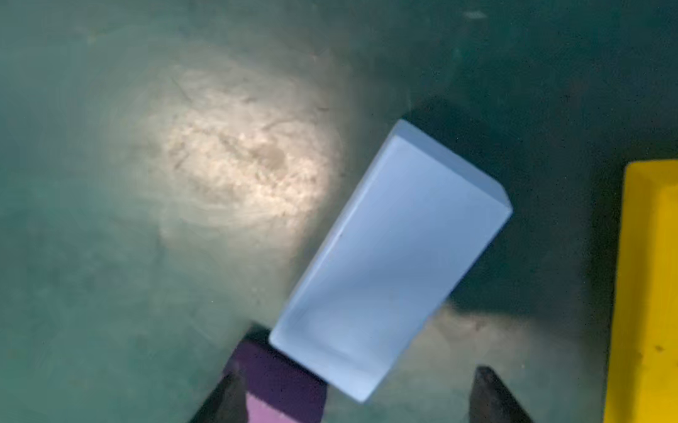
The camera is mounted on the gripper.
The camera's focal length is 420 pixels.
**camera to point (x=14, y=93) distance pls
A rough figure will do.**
It's 111 mm away.

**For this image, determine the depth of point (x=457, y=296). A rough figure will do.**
About 111 mm.

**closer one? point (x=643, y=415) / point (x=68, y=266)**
Closer: point (x=643, y=415)

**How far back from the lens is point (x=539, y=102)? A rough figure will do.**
About 90 mm from the camera.

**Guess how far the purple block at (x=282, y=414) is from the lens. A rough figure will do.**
Estimated at 111 mm.

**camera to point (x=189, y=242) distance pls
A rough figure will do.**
Looks like 119 mm.

